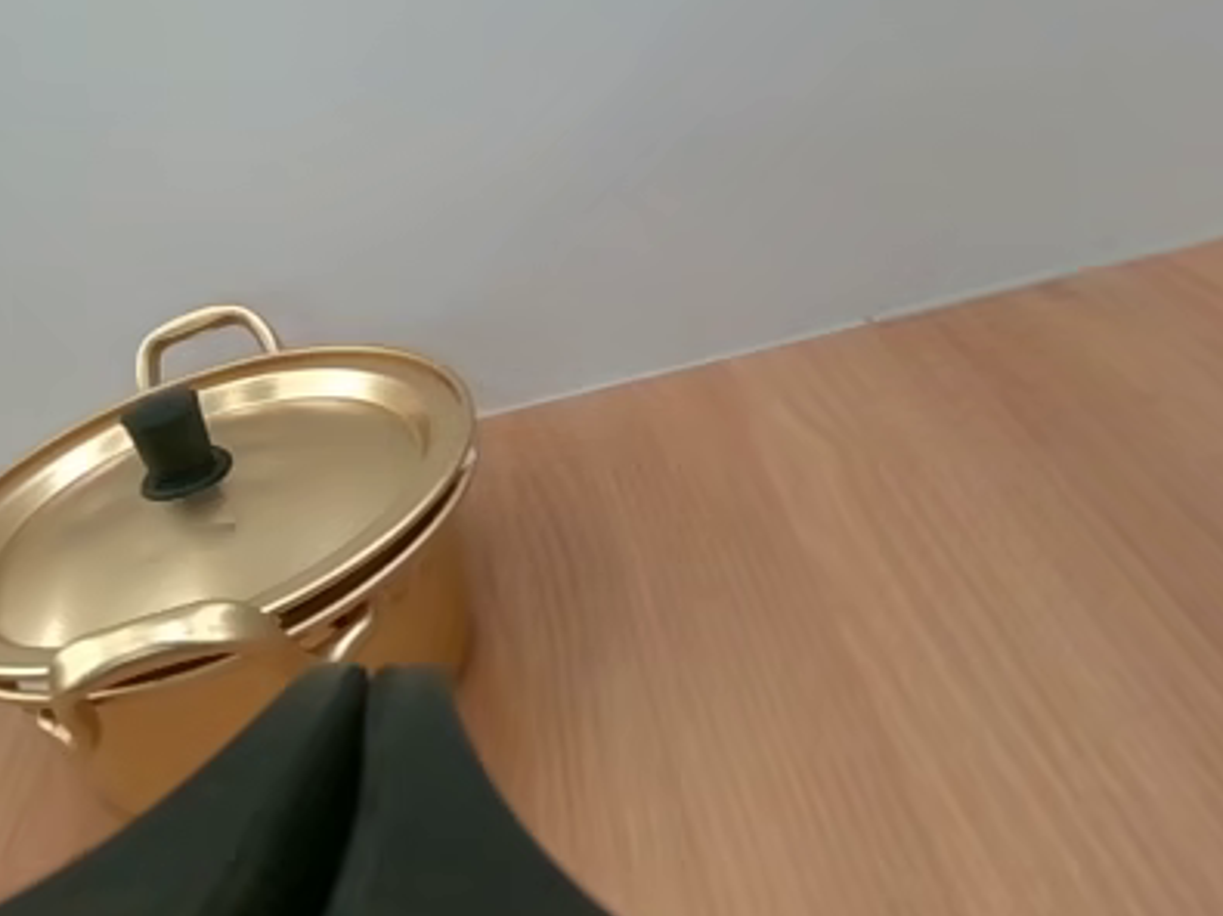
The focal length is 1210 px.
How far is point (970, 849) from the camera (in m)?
0.266
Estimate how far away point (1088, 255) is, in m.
0.491
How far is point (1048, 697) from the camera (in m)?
0.297
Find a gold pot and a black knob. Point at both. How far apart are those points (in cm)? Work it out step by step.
Gold pot: at (239, 530), depth ≈ 32.0 cm
Black knob: at (168, 428), depth ≈ 33.9 cm
Gap across the image ≈ 3.6 cm
Depth gap = 33.9 - 32.0 = 1.9 cm
Distance = sqrt(gap across the image^2 + depth gap^2) = sqrt(3.6^2 + 1.9^2) = 4.1 cm
